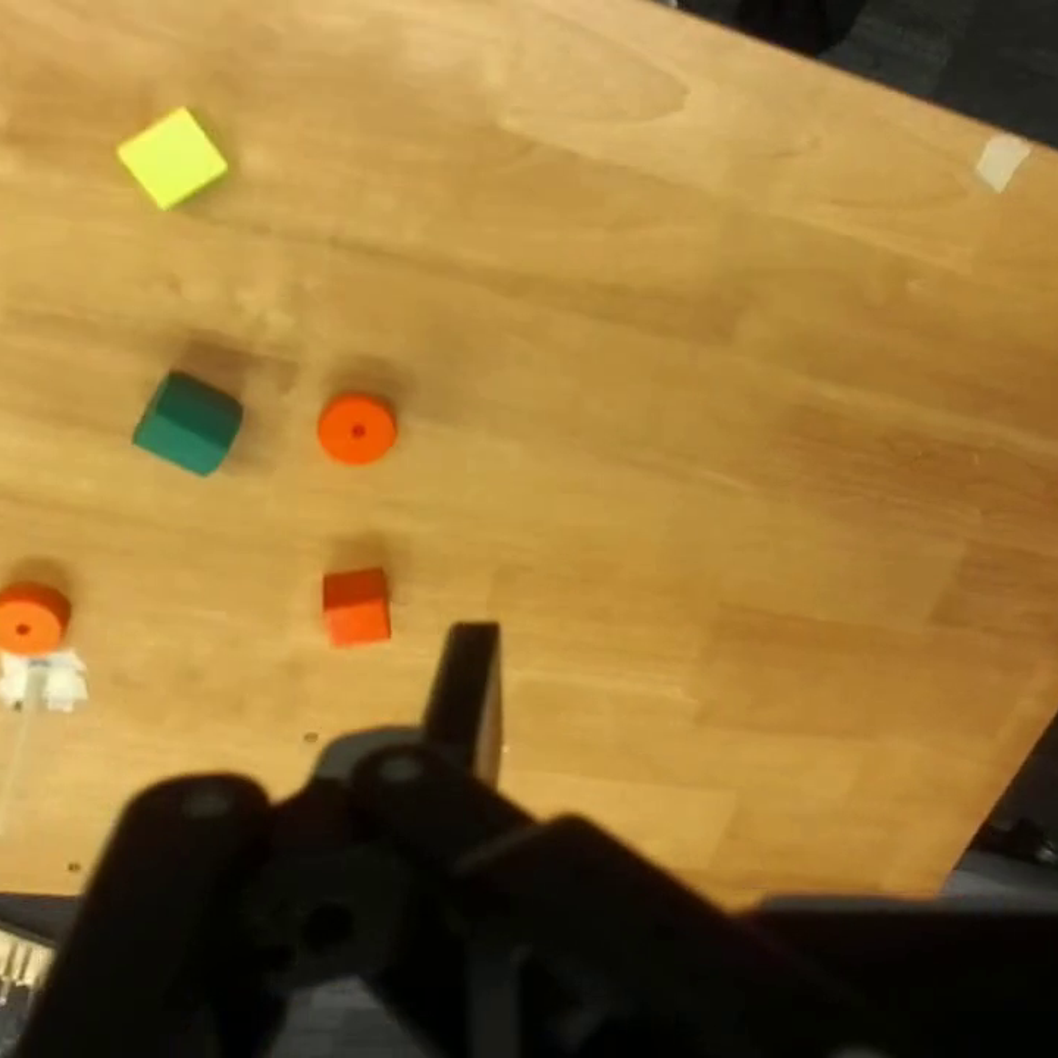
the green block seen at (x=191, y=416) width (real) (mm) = 40
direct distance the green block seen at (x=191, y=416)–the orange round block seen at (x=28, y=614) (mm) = 149
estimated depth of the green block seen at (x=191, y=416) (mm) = 500
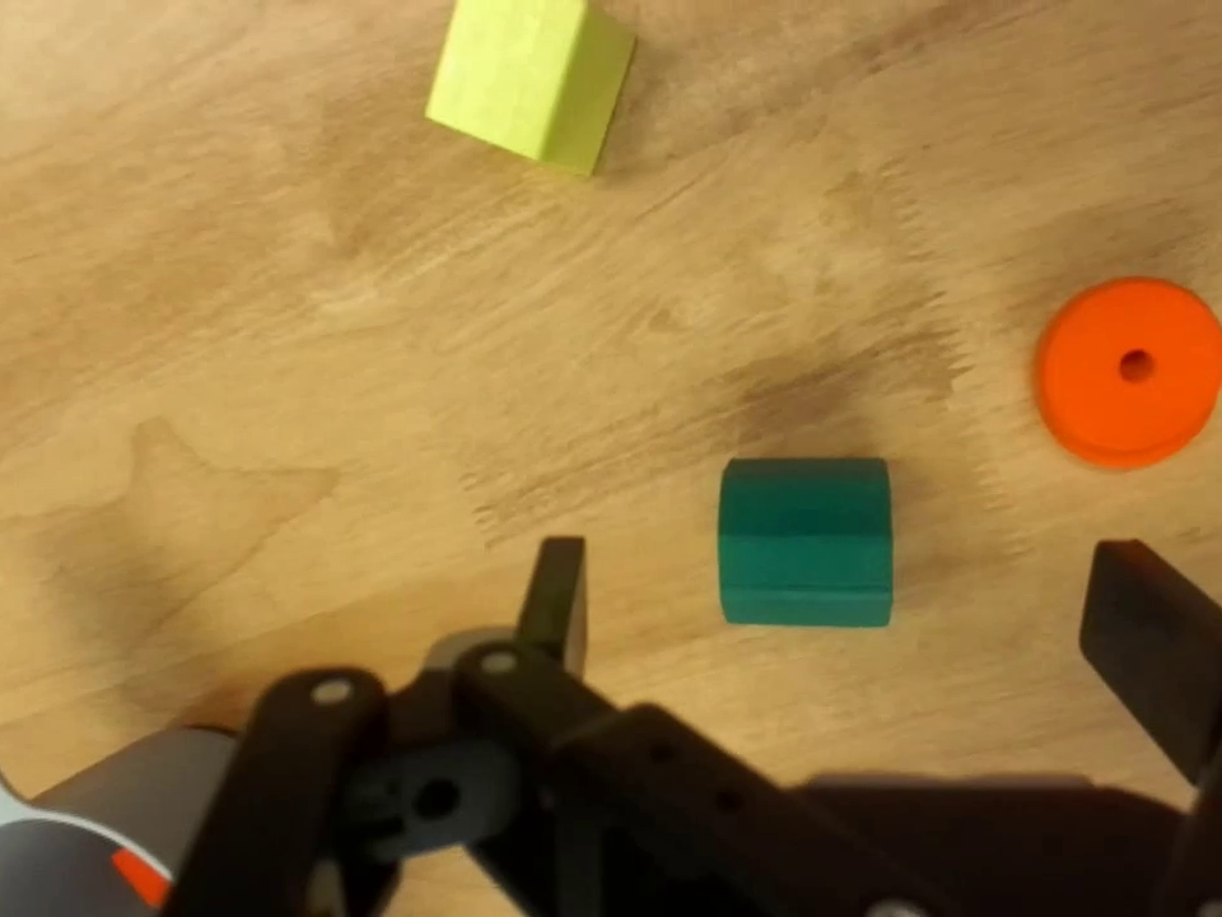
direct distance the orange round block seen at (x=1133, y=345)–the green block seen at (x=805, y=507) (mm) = 77
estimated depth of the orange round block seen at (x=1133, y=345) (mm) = 197
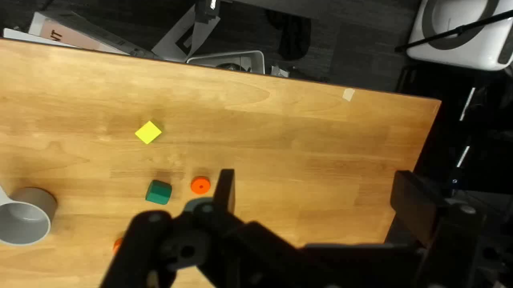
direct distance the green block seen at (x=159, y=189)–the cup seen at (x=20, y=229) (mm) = 238
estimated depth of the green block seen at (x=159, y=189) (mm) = 545
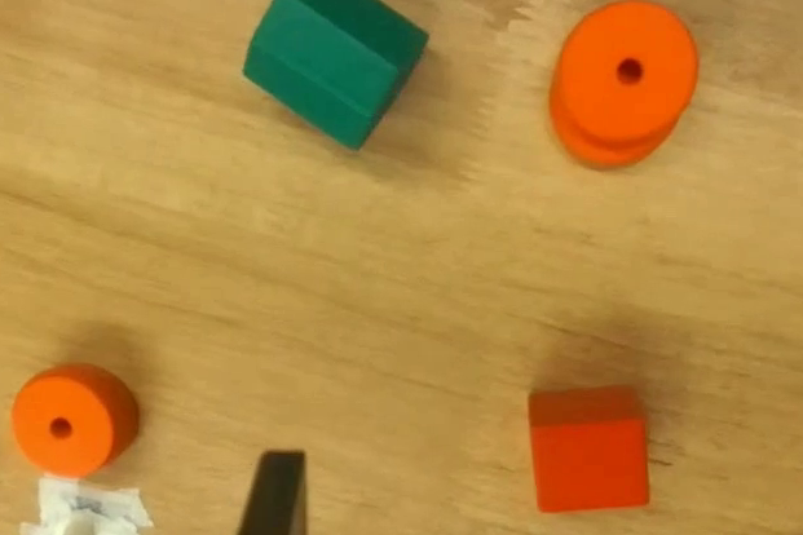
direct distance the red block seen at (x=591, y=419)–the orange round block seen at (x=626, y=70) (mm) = 98
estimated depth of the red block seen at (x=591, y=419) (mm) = 276
